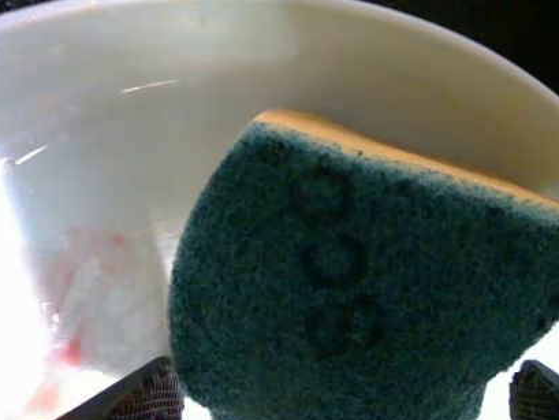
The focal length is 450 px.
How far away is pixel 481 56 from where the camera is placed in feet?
0.21

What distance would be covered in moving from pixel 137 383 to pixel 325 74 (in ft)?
0.21

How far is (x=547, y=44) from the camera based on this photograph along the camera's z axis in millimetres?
84

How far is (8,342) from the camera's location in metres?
0.10

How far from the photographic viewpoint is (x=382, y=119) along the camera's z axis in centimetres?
8.0

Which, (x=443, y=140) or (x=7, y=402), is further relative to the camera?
(x=7, y=402)

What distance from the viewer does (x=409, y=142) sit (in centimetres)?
8.2

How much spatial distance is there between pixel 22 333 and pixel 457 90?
0.312ft

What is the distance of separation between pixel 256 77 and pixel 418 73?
0.088ft

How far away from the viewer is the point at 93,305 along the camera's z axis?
0.311 ft

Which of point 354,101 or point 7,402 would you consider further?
point 7,402

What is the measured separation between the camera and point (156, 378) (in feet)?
0.30

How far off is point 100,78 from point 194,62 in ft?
0.05

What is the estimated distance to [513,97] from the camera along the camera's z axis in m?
0.07

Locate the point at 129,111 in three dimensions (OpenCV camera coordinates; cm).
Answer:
(-2.5, -1.7, 8.1)

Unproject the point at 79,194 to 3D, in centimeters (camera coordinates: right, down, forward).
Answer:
(-3.6, -0.3, 8.7)

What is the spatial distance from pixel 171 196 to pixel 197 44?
0.03 m

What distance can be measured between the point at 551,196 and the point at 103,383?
0.10 metres

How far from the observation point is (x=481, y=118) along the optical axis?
0.246 ft

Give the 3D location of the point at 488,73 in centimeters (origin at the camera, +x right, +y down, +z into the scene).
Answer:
(3.3, -2.2, 6.7)
